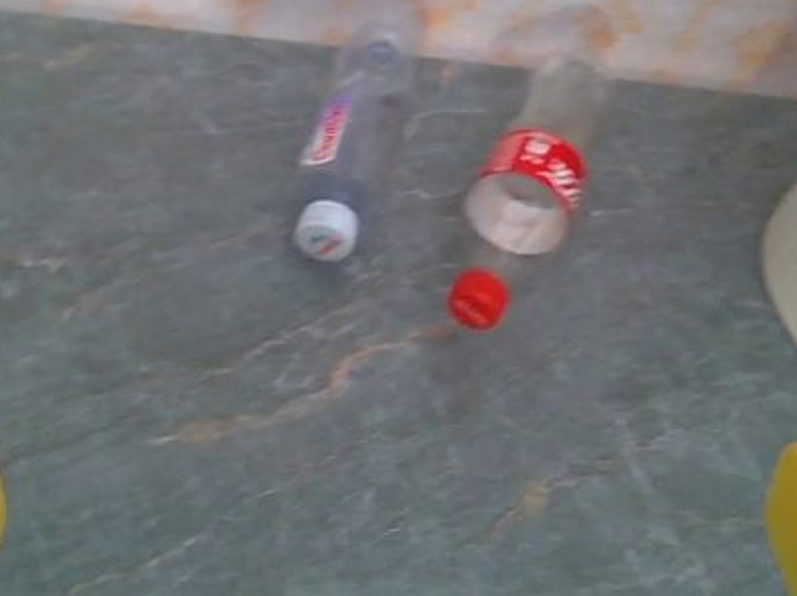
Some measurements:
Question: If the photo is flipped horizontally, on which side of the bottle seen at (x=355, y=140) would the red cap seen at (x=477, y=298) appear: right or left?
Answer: left

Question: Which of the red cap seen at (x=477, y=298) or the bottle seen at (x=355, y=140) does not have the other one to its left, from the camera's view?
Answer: the bottle

